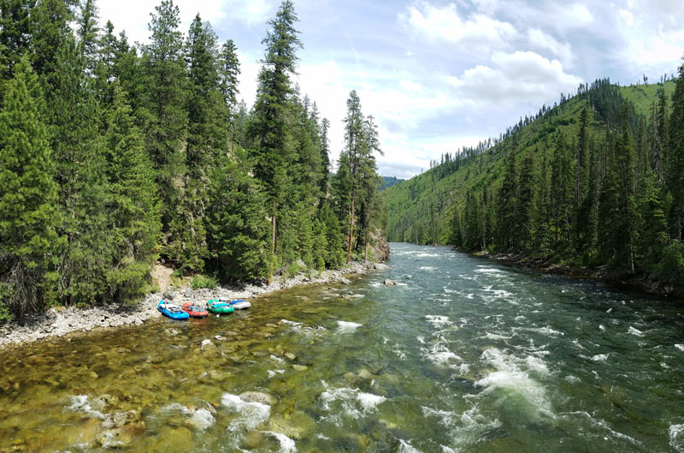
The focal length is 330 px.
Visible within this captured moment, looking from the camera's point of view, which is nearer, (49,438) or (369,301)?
(49,438)

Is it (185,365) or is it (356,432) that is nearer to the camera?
(356,432)

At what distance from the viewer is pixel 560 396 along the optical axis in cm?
1290

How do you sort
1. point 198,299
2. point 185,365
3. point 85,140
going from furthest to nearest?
point 198,299, point 85,140, point 185,365

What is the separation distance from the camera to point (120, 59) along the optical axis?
27.5m

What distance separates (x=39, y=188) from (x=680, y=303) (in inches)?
1832

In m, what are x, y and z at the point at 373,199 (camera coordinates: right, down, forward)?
(4.78, -4.06, 51.28)

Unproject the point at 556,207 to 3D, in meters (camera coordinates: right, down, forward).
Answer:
(42.10, -3.70, 65.81)

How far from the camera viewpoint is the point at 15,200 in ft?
50.1

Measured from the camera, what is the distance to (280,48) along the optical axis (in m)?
31.1

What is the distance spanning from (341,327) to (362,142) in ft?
103

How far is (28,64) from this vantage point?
711 inches

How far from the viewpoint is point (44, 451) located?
28.1 feet

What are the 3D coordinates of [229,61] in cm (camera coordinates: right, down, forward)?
(-1656, -2431, 4931)

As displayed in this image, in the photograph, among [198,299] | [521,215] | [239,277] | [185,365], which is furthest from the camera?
[521,215]

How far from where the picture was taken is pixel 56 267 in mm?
18453

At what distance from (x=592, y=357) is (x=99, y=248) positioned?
27317 mm

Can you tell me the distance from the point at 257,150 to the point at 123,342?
786 inches

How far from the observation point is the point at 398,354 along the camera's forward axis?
16938mm

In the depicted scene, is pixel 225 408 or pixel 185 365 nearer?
pixel 225 408

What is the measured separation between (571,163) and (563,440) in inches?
2896

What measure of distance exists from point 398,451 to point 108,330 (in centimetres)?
1703

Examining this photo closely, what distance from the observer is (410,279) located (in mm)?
43219
